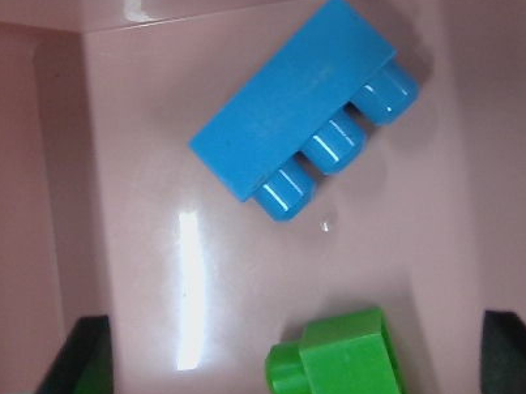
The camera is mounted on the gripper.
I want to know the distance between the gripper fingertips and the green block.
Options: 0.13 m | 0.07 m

0.13 m

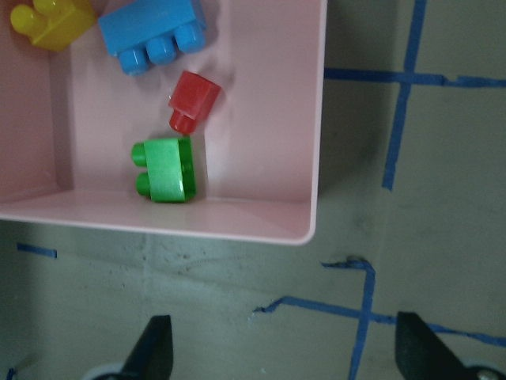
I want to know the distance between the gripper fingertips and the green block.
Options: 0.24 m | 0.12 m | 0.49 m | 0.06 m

0.24 m

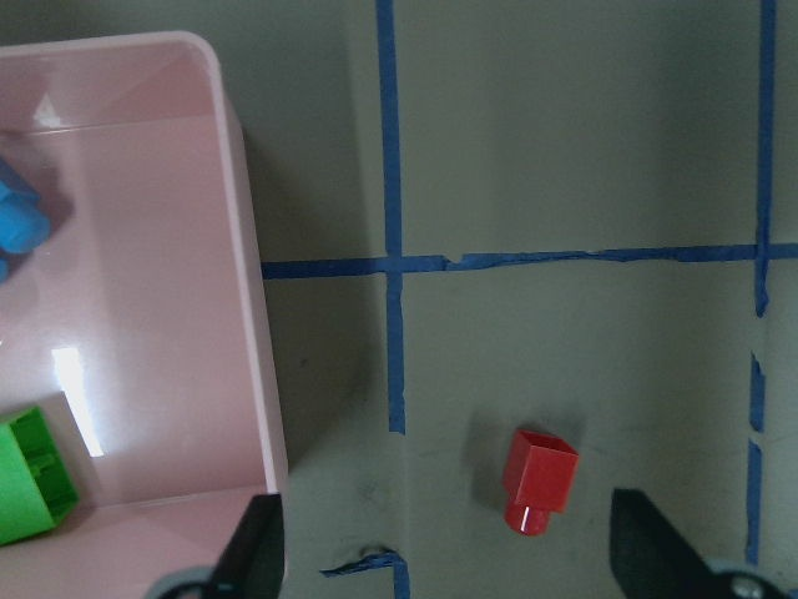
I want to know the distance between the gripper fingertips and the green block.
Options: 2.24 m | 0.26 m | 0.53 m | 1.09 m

0.26 m

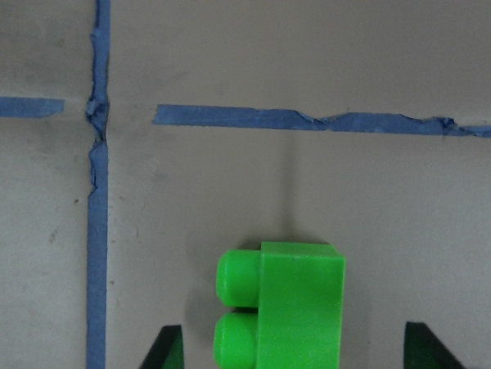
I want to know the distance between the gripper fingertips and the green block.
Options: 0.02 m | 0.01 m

0.01 m

